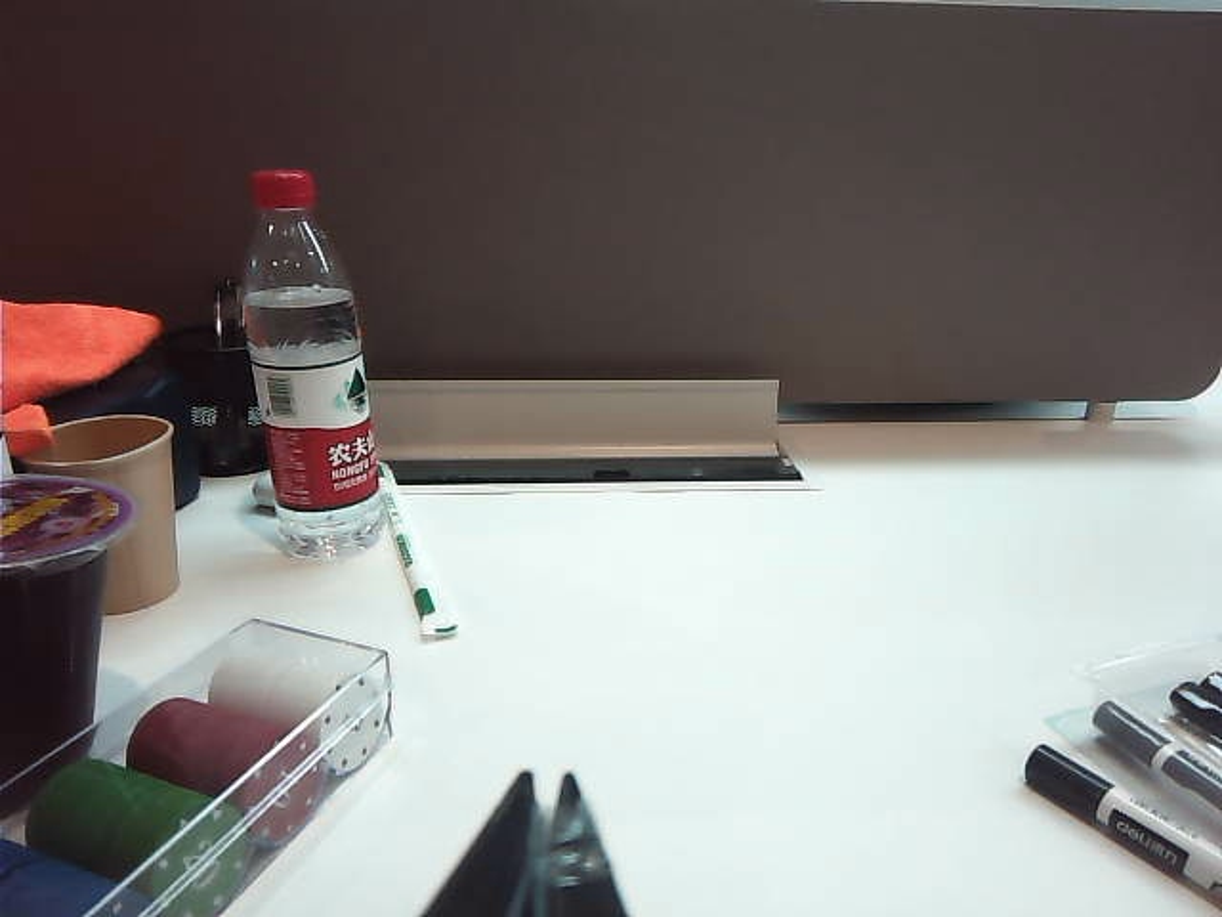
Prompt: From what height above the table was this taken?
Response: The camera is at 254 millimetres.

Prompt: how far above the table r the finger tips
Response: I'd estimate 185 millimetres.

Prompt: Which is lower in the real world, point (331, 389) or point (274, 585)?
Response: Point (274, 585) is lower.

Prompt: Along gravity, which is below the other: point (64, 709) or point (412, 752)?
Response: Point (412, 752) is lower.

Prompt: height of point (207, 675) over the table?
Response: It's 34 millimetres up.

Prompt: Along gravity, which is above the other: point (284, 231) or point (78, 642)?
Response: Point (284, 231) is higher.

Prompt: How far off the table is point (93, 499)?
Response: Its height is 116 millimetres.

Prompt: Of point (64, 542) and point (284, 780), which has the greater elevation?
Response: Point (64, 542) is higher.

